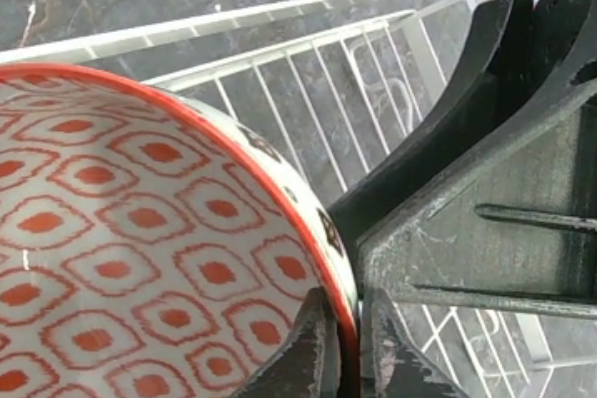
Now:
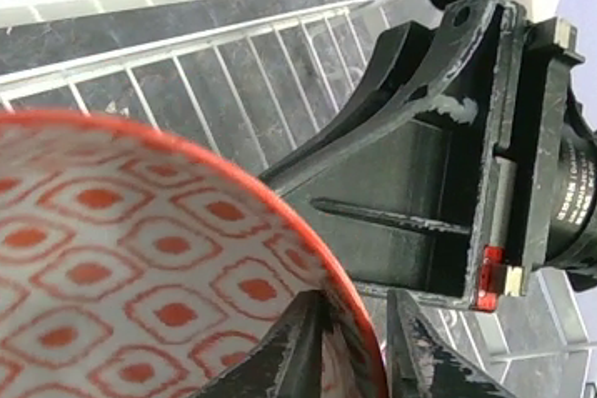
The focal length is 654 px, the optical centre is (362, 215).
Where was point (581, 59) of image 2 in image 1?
moved
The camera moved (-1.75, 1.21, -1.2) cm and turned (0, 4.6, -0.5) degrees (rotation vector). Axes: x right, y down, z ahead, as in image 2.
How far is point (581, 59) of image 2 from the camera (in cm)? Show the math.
Same point in image 1: it moved, so can't triangulate
Estimated depth ~ 20.8 cm
